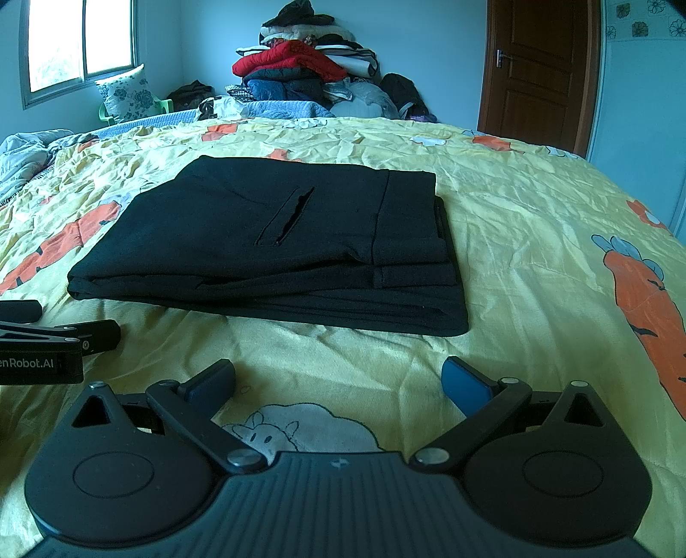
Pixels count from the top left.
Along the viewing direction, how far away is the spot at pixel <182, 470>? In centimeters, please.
4.9 cm
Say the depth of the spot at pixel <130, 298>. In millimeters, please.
177 mm
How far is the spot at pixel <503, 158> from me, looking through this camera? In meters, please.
0.425 m
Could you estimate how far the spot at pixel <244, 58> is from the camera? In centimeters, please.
155.4 cm
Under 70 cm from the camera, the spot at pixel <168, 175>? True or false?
true
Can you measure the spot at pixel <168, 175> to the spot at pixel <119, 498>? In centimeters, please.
44.7 cm
